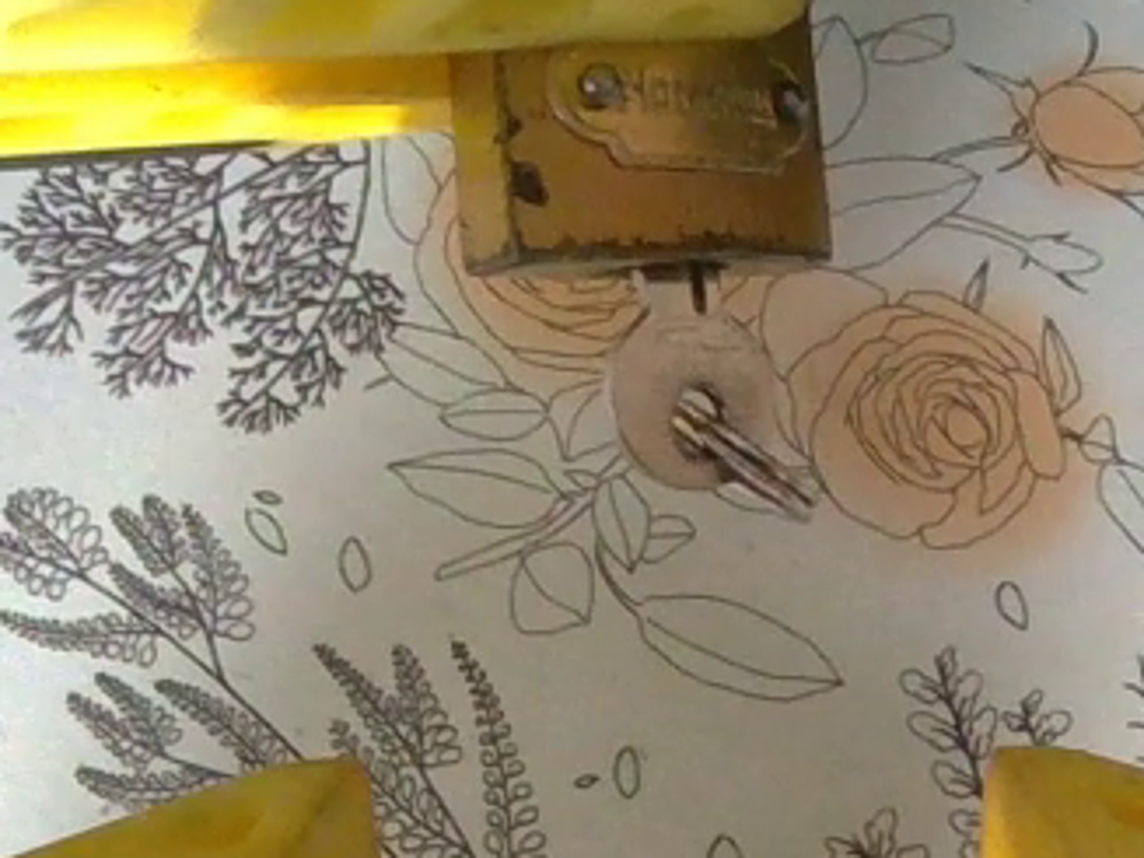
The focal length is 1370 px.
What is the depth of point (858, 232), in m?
0.149
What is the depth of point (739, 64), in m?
0.101
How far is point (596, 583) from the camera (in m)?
0.137
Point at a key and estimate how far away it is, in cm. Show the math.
Position in the image: (694, 372)
Opposite edges: (621, 426), (776, 381)
Apparent span = sqrt((776 - 621)^2 + (426 - 381)^2) = 161 px
Real span ≈ 1.7 cm
Depth = focal length * real span / apparent span = 1370 * 1.7 / 161 = 14.5 cm
